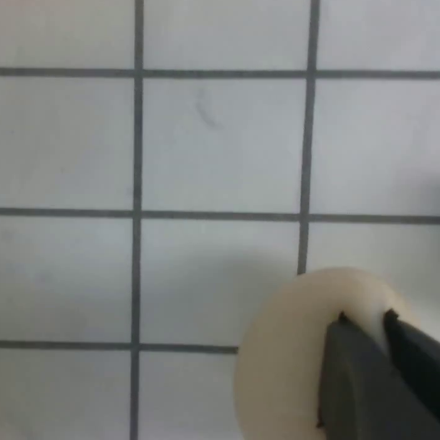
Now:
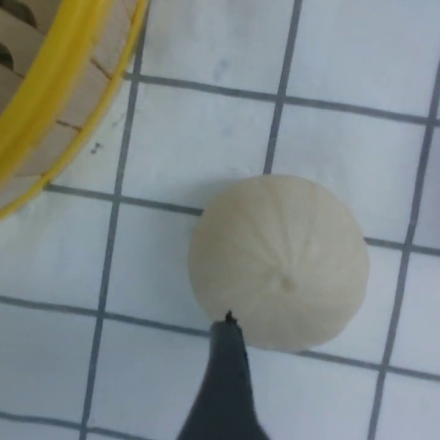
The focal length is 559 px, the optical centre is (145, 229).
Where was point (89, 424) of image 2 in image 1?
out of view
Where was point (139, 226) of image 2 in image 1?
out of view
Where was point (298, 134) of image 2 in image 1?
out of view
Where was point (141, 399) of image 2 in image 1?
out of view
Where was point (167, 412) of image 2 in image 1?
out of view
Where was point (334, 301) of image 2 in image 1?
out of view
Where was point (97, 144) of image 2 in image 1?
out of view
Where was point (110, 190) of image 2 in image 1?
out of view
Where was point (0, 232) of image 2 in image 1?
out of view
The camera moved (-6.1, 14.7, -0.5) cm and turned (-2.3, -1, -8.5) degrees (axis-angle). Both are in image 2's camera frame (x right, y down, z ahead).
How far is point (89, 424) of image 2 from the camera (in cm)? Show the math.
Same point in image 1: out of view, so can't triangulate
Depth by eye ≈ 20.0 cm
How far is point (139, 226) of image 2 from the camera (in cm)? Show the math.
Same point in image 1: out of view, so can't triangulate
Depth by eye ≈ 19.1 cm
